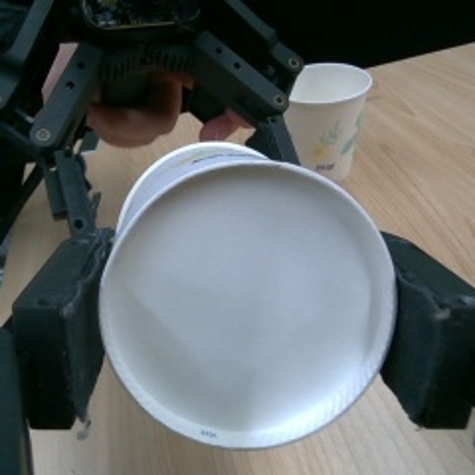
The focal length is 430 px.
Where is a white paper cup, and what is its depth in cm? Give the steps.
Pixel: (248, 289)
Edge pixels: (111, 257), (387, 349)
Apparent size = √((387 − 111)² + (349 − 257)²) = 291 px
True size ≈ 5.4 cm
Depth = focal length × true size / apparent size = 430 × 5.4 / 291 = 8.0 cm
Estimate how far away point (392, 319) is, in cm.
8.0
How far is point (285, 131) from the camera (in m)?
0.181
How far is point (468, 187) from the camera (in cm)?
33.1
